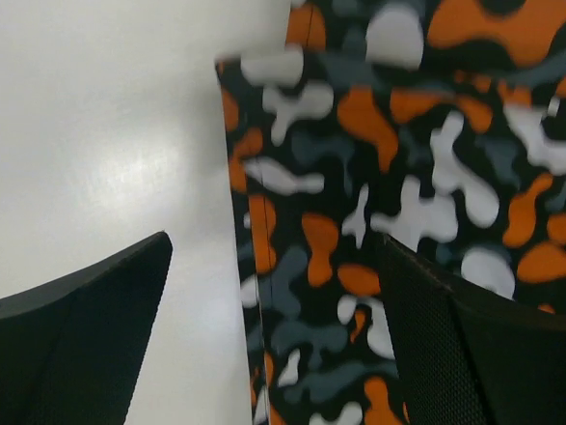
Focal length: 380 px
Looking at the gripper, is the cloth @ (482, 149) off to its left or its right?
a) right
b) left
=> a)
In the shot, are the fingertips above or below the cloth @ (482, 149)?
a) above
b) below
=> b)
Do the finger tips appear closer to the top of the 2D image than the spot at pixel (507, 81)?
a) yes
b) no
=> b)
